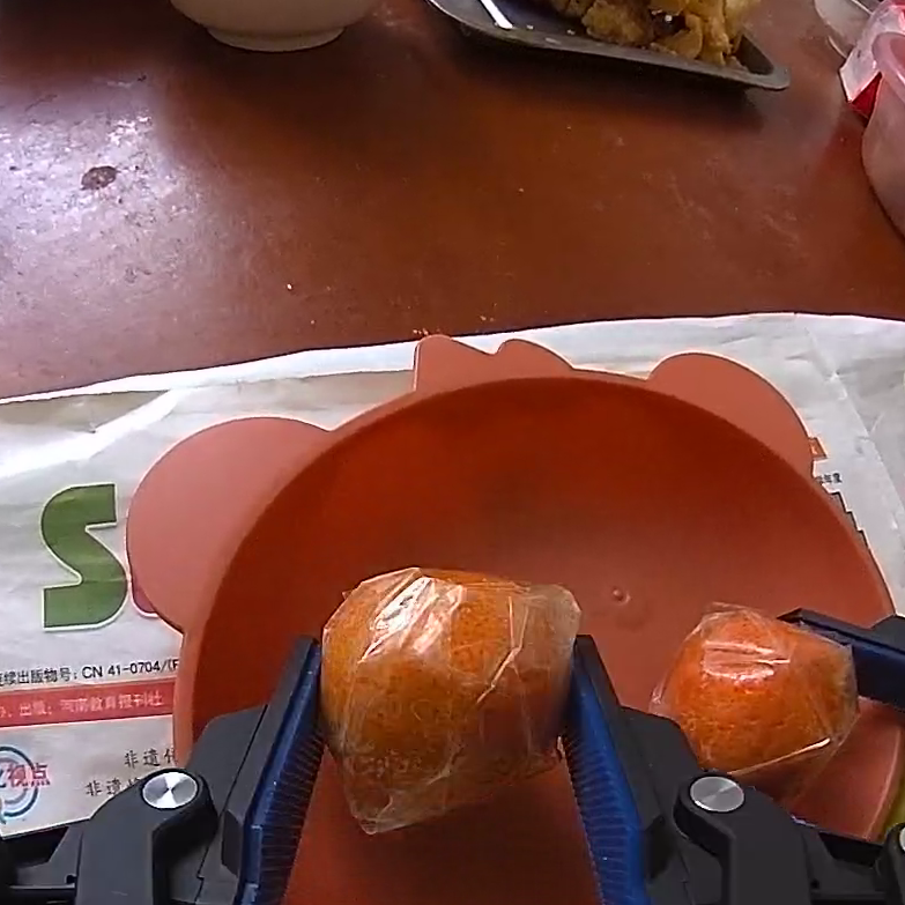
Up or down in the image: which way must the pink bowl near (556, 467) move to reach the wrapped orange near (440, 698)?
down
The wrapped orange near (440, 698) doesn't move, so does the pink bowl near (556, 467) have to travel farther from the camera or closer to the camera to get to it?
closer
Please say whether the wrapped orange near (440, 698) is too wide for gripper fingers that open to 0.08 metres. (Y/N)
N
